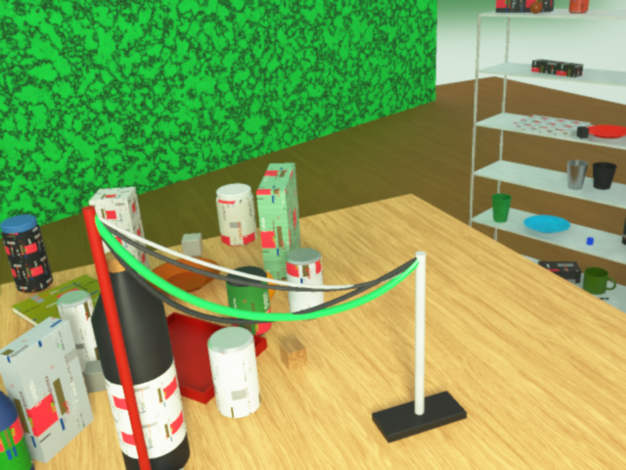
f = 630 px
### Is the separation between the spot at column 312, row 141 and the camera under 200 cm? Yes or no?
no

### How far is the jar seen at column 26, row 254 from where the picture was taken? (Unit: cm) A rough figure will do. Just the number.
130

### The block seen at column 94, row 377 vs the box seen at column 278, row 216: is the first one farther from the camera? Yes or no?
no

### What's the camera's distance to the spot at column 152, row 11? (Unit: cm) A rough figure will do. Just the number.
378

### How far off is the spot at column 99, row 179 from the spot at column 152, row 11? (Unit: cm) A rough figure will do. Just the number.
105

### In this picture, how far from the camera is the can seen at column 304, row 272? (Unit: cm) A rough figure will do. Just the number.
113

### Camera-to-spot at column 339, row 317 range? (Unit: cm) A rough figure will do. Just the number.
118

